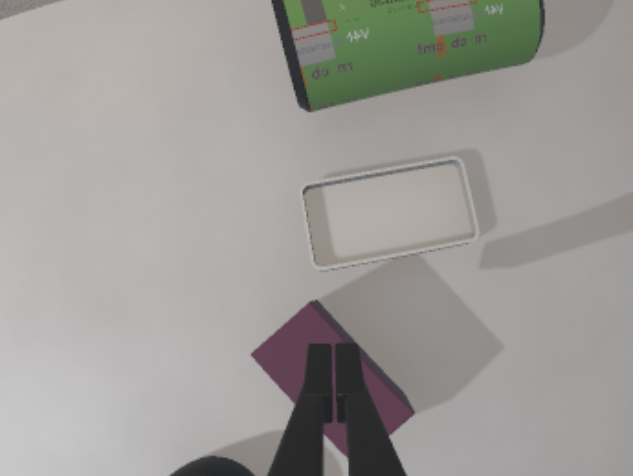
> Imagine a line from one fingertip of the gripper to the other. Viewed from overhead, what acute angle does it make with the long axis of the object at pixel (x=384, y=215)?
9°
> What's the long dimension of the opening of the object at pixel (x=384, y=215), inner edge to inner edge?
7.9 centimetres
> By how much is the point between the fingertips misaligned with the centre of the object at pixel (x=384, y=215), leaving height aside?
6.5 centimetres
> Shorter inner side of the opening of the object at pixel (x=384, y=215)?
4.0 centimetres
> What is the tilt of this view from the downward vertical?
8°
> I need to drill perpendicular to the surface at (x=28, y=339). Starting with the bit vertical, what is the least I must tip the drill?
0°
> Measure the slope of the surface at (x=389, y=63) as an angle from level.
62°
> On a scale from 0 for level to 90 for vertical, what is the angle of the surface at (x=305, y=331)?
0°
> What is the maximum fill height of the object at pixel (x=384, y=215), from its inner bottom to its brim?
0.8 centimetres
